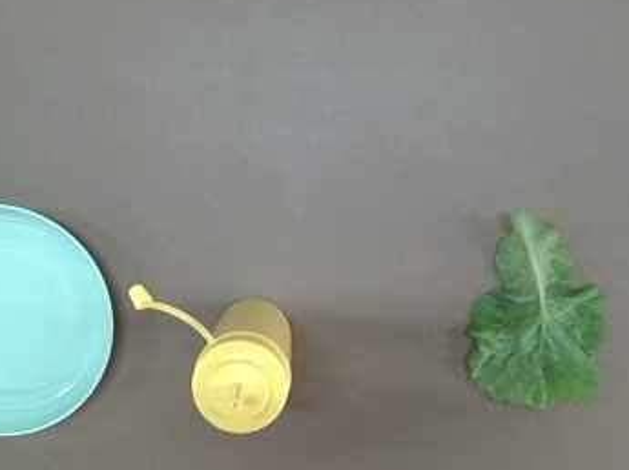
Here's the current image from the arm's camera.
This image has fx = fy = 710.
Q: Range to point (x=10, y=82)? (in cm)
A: The depth is 59.1 cm.
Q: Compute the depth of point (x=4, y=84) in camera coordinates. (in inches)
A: Point (x=4, y=84) sits about 23.3 in away.
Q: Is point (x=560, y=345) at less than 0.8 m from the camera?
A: yes
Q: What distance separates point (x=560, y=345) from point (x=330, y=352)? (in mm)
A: Roughly 193 mm in a straight line.
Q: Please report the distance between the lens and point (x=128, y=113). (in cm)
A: I'd estimate 59.3 cm.
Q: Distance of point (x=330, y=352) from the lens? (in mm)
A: I'd say 607 mm.
